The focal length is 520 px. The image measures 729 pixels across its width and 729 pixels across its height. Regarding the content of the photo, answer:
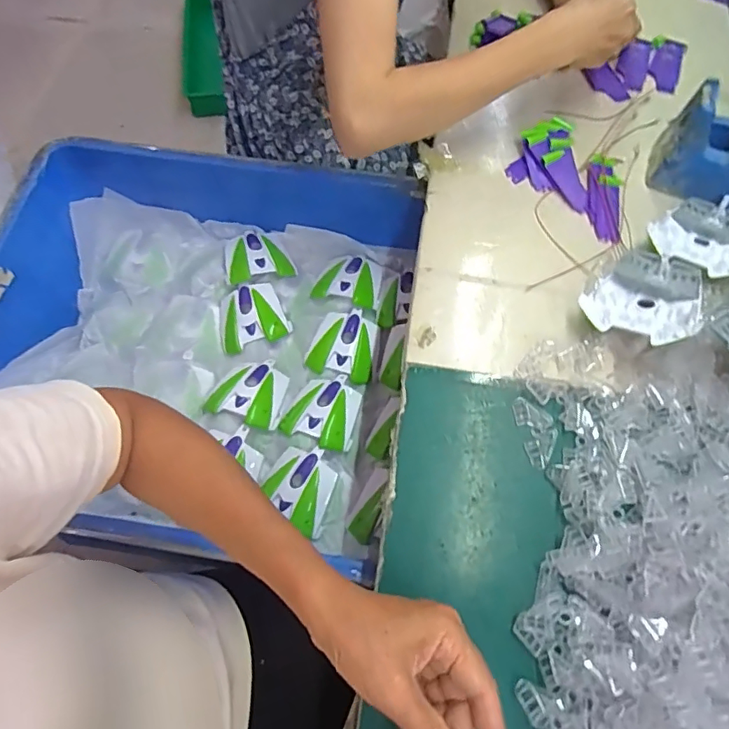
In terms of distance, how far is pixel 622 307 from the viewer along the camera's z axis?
499mm

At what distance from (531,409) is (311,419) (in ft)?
0.90

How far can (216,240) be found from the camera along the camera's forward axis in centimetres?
79.2

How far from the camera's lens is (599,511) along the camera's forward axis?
0.41m

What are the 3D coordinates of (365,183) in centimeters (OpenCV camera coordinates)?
(0.3, -22.7, 66.1)

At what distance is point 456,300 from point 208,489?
11.82 inches

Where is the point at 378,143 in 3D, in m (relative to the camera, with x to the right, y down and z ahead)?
(0.015, -0.229, 0.545)

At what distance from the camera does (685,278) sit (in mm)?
502

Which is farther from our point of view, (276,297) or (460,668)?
(276,297)

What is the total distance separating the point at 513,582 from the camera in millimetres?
415

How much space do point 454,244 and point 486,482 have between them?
0.823ft

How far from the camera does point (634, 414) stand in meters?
0.46

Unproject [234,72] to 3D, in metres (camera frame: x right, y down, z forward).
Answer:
(-0.174, -0.394, 0.718)

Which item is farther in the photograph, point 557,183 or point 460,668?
point 557,183

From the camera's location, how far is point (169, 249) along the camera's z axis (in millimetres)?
807

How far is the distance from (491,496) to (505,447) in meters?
0.05

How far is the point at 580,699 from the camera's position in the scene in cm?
35.9

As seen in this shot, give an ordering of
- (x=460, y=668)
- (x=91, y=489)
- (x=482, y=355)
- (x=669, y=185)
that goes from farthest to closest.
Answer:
(x=669, y=185) → (x=482, y=355) → (x=91, y=489) → (x=460, y=668)

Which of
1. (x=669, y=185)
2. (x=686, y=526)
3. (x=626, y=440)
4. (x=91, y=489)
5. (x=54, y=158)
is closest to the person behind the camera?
(x=91, y=489)

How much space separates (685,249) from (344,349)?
0.40 metres

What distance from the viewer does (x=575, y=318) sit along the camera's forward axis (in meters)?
0.51

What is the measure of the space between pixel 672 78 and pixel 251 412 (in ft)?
2.23

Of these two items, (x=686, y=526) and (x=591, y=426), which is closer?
(x=686, y=526)
